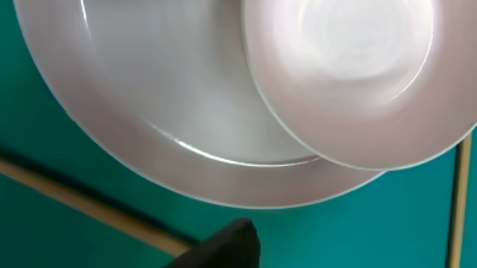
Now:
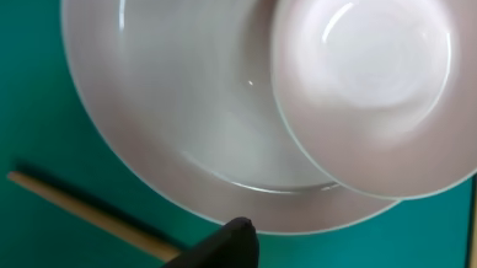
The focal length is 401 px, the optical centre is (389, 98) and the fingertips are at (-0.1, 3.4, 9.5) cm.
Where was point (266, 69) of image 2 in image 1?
[241, 48]
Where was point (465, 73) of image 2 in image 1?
[449, 38]
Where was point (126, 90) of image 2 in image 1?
[103, 81]
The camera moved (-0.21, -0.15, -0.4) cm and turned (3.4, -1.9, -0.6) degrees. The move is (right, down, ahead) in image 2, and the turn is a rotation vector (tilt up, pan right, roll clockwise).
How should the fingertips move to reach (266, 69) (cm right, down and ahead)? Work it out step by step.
In image 1: (241, 48)
Lens distortion: small
Corrected for the turn = (241, 48) rotated by (-3.4, 1.9, 0.6) degrees = (257, 71)
Parallax in x = 257 - 266 = -9 px, too small to triangulate
Depth by eye ≈ 18.9 cm
Right of the camera = (x - centre x) × depth / focal length = (266 - 389) × 18.9 / 401 = -5.8 cm
Down from the camera = (y - centre y) × depth / focal length = (69 - 98) × 18.9 / 401 = -1.4 cm
Offset = (right, down, depth) - fingertips = (-5.8, -1.4, 18.9) - (-0.1, 3.4, 9.5) = (-5.7, -4.8, 9.4) cm
Between the fingers? no
